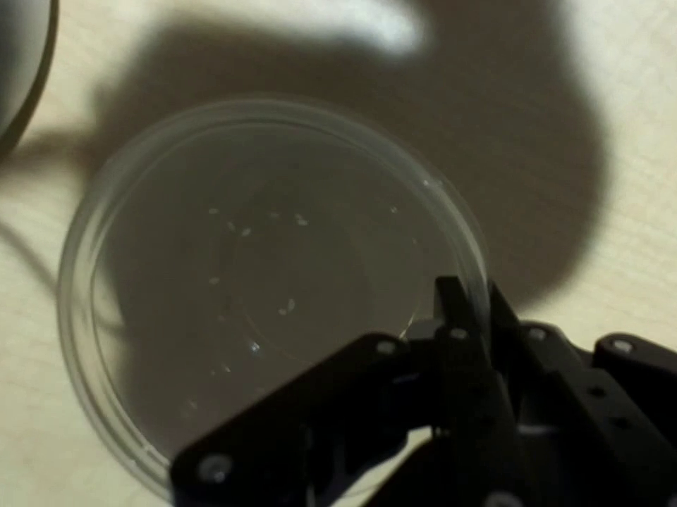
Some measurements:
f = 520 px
**Depth to the spot at pixel (457, 24), please.
A. 0.39 meters
B. 0.12 meters
C. 0.21 meters**
C

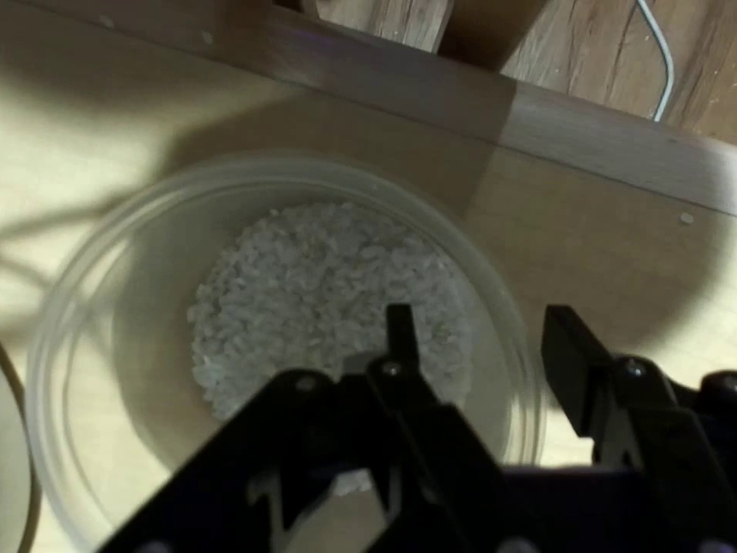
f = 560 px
**Depth to the spot at pixel (327, 171), please.
A. 0.05 meters
B. 0.18 meters
C. 0.10 meters**
B

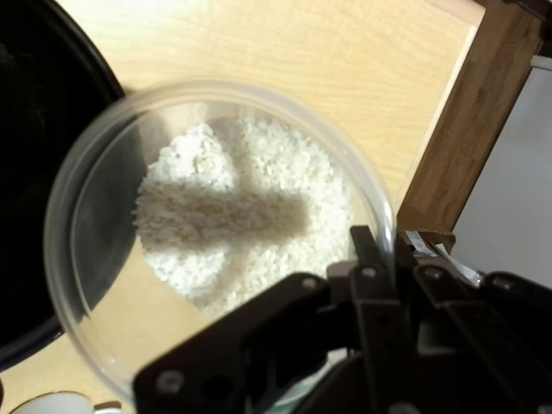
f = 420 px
**Depth to the spot at pixel (196, 27), please.
A. 0.35 meters
B. 0.55 meters**
A

